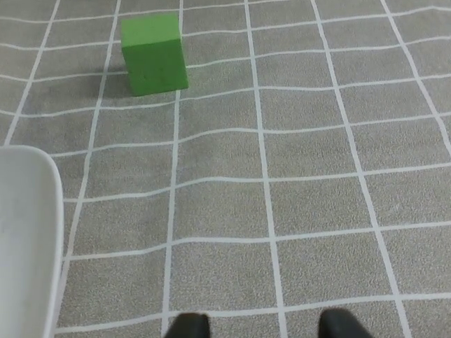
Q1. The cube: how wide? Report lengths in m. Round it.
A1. 0.04 metres

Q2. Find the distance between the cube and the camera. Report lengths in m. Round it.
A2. 0.38 metres

